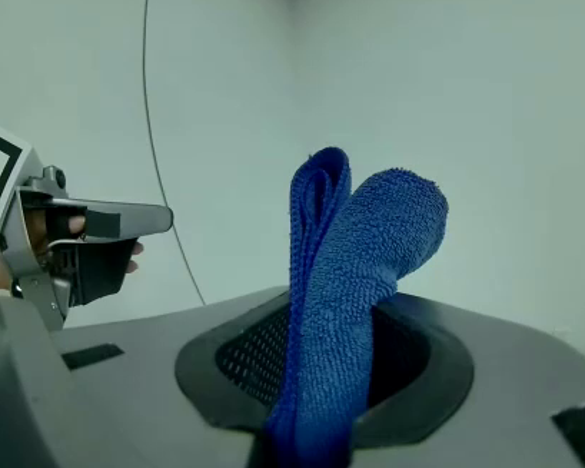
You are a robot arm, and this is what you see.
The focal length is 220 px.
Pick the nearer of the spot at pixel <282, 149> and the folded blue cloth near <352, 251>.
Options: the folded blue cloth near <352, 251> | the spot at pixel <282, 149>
the folded blue cloth near <352, 251>
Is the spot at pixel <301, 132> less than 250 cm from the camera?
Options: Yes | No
Yes
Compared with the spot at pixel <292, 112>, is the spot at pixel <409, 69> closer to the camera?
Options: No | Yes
Yes
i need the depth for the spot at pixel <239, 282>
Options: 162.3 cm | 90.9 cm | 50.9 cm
90.9 cm
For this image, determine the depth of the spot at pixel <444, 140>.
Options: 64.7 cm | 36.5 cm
64.7 cm
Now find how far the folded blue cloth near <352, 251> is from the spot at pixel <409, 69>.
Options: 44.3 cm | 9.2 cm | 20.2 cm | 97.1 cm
97.1 cm
